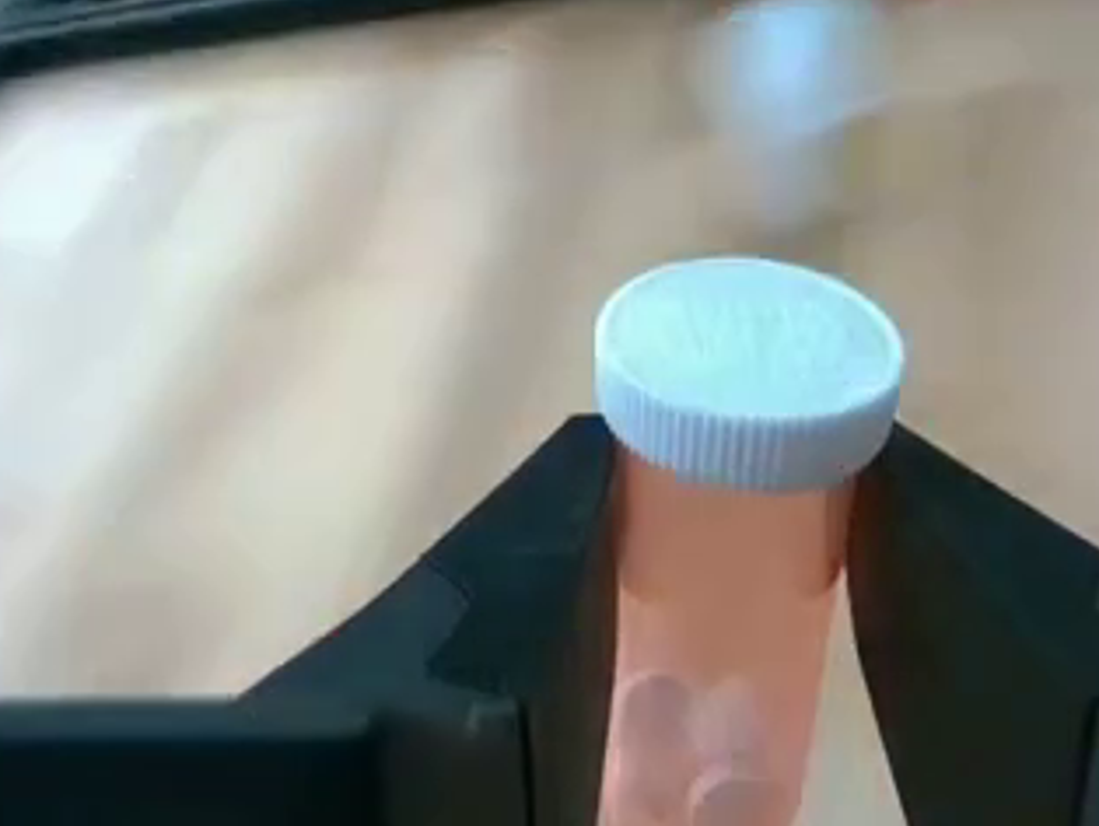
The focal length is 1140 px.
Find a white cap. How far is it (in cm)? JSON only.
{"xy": [750, 369], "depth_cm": 9.3}
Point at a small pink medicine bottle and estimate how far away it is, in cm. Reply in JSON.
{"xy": [726, 628], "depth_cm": 10.1}
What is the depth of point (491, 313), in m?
0.340
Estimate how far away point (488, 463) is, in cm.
30.1
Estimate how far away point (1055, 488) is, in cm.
25.0
